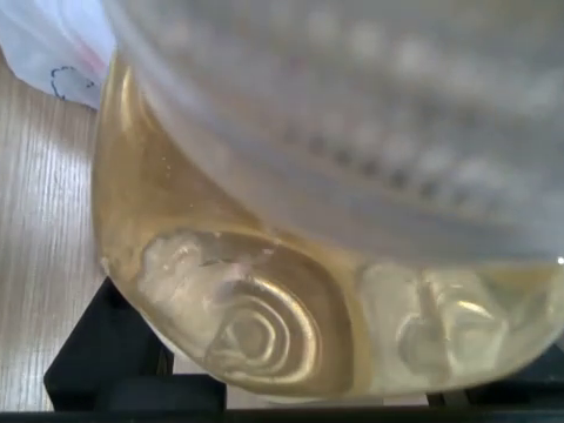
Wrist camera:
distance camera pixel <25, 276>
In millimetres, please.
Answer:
227 mm
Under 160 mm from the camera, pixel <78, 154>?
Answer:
No
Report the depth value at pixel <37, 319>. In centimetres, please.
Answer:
22.7 cm
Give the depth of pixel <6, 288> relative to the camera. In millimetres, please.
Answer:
218 mm
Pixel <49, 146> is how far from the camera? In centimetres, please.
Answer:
25.9 cm
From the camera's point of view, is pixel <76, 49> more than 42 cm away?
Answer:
No
